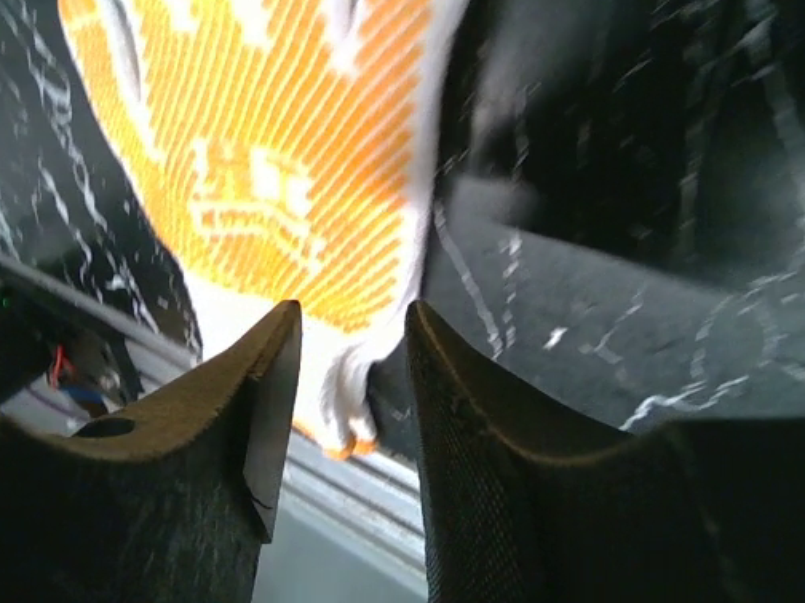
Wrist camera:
The left/right gap between the gripper fingers and the glove at [261, 18] measures 0.023 m to the left.
Projected onto the approach axis, the distance from the fingertips to the glove at [261, 18] comes to 0.056 m.
